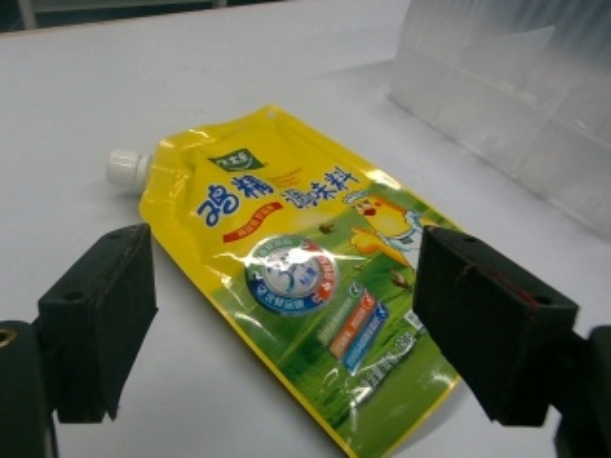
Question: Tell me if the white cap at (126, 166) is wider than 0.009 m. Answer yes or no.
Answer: yes

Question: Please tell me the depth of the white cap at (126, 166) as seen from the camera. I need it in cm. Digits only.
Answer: 22.3

